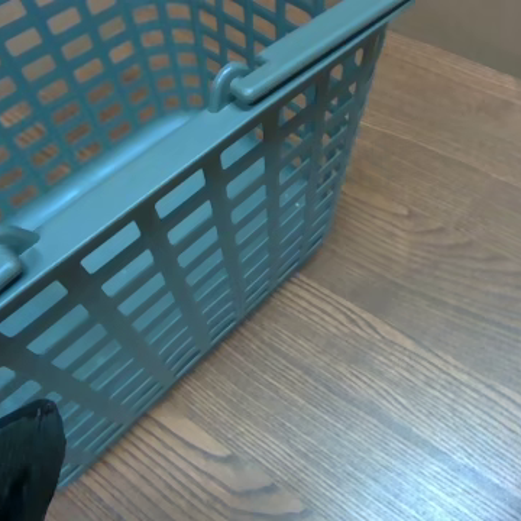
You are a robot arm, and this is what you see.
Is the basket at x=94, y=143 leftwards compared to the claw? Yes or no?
yes
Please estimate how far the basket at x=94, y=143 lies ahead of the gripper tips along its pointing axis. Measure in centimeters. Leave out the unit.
38.6
